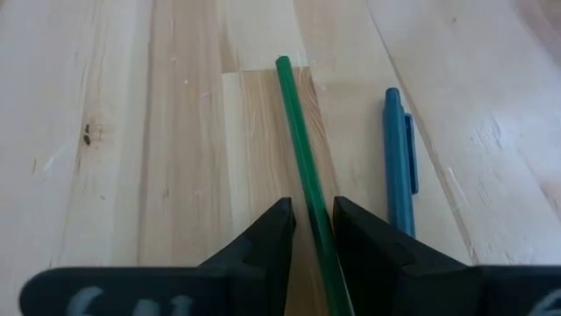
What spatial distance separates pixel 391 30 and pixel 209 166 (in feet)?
0.31

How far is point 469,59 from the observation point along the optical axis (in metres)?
0.12

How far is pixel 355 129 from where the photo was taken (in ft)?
0.34

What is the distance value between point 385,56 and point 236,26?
63 mm

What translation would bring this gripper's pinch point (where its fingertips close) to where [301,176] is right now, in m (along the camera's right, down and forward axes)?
(-0.004, -0.014, -0.014)

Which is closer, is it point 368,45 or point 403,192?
point 403,192

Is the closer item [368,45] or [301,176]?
[301,176]

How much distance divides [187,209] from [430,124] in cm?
9.2

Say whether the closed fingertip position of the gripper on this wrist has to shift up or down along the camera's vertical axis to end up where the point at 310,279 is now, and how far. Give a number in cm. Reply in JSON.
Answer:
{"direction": "down", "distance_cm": 1.8}

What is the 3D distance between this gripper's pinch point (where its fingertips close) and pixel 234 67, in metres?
0.06

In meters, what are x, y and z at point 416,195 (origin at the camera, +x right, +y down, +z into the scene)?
(0.045, 0.012, 0.095)

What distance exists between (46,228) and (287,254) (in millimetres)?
73

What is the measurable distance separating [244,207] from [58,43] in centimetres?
9.9

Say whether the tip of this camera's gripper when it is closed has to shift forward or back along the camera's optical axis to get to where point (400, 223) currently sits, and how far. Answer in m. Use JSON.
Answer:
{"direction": "back", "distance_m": 0.021}

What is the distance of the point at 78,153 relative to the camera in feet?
0.31

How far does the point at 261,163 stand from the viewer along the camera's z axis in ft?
0.32

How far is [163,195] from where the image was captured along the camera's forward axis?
90 mm

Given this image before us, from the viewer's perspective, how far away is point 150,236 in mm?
86

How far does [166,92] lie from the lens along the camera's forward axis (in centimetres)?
10.4

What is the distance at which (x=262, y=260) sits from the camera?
0.06 metres

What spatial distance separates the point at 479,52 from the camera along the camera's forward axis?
12.0 centimetres

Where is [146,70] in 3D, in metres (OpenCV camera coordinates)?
(-0.052, -0.034, 0.107)

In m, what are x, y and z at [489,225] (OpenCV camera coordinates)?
(0.068, 0.021, 0.093)

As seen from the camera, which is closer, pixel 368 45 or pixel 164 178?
pixel 164 178

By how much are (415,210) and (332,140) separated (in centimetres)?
3.6
